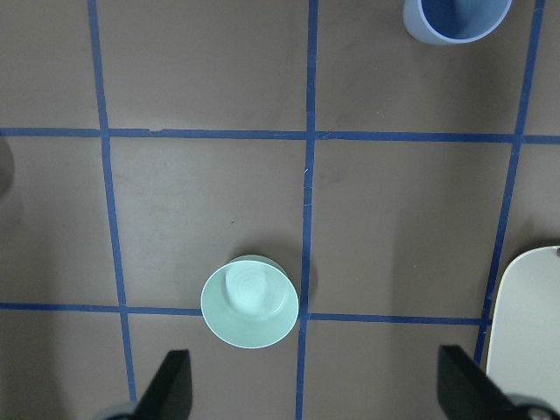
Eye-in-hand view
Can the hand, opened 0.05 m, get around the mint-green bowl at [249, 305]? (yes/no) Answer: No.
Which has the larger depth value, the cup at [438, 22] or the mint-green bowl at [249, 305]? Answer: The mint-green bowl.
